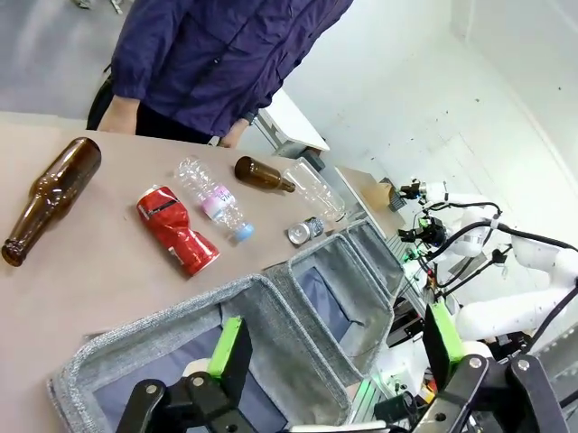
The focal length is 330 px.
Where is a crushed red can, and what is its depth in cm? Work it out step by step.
Pixel: (163, 214)
Opposite edges: (160, 242), (188, 219)
Apparent size = √((188 − 160)² + (242 − 219)²) = 36 px
Physical size ≈ 4.8 cm
Distance from the camera = focal length × physical size ÷ apparent size = 330 × 4.8 ÷ 36 = 44.0 cm
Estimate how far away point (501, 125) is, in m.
3.061
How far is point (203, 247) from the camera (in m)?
0.414
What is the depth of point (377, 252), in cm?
104.6
